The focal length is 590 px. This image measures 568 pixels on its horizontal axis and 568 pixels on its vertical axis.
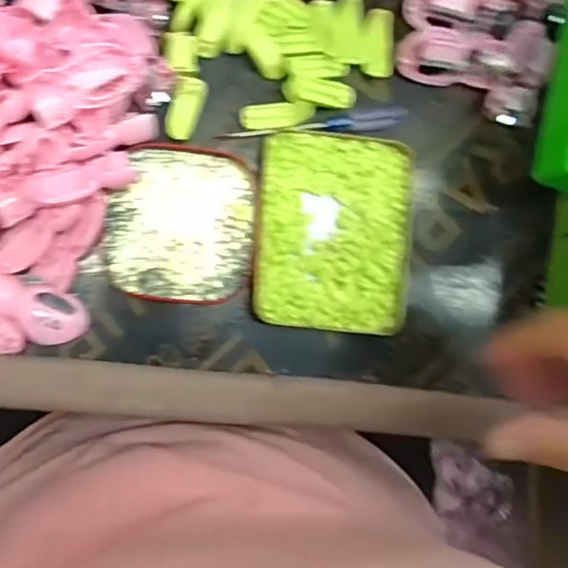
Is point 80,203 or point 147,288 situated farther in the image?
point 147,288

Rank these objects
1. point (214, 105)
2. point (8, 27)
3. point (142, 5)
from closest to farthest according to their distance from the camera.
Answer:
1. point (8, 27)
2. point (142, 5)
3. point (214, 105)

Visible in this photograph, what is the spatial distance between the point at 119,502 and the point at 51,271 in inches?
5.53

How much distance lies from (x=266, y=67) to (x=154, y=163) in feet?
0.324

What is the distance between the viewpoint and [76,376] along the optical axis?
36.1cm

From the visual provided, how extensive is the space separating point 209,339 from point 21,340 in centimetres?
12.0

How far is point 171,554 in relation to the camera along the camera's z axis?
272mm

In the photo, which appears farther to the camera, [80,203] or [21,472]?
[21,472]

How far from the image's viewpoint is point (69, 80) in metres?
0.320

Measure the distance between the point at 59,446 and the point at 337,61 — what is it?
331 mm

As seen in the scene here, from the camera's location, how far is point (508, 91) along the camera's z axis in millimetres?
431

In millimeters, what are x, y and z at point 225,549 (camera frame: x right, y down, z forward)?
(-30, 116, 273)

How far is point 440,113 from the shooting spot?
437mm

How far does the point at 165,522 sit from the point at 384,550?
106mm

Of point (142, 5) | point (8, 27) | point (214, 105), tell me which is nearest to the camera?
point (8, 27)

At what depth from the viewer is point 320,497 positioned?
348mm

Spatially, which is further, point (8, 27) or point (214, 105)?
point (214, 105)

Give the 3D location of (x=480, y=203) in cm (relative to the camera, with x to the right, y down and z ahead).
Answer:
(12.4, -5.7, 43.6)

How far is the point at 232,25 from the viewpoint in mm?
377

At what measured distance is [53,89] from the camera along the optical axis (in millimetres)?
319

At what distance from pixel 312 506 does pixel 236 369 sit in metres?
0.097

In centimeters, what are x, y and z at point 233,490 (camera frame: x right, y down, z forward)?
(-3.3, 11.3, 34.2)

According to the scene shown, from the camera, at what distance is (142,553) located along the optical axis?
276 mm
